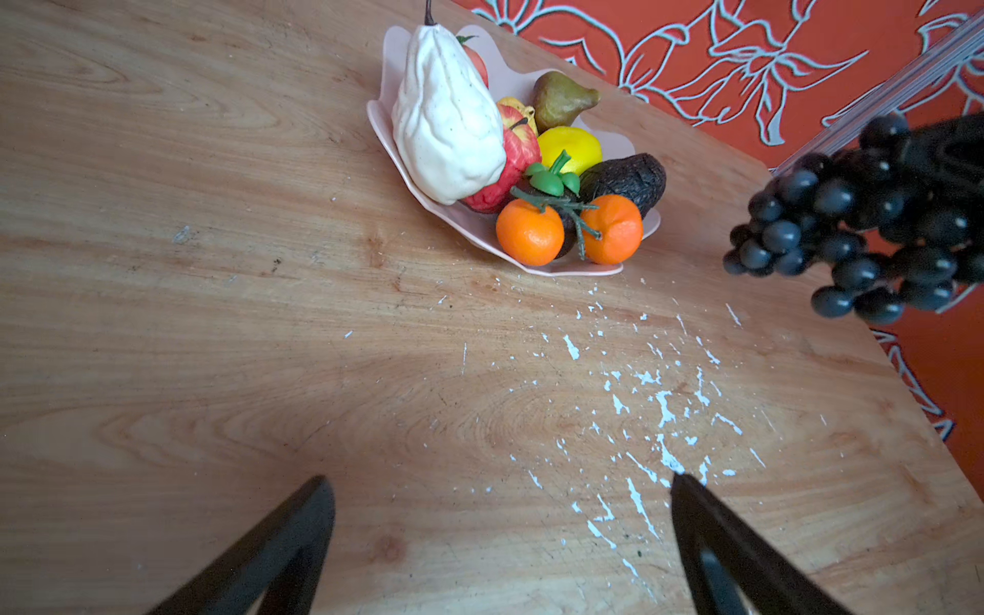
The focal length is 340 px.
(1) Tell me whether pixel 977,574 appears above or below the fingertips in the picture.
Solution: Pixel 977,574 appears below the fingertips in the picture.
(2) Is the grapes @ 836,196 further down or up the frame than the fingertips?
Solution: In the frame, the grapes @ 836,196 appears further up.
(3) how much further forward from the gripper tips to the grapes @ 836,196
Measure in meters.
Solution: About 0.147 m along the axis.
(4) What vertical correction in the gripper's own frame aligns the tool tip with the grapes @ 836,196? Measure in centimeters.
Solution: Move the gripper 4.6 cm up.
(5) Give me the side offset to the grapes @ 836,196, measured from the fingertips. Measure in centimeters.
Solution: It's 20.3 cm right.
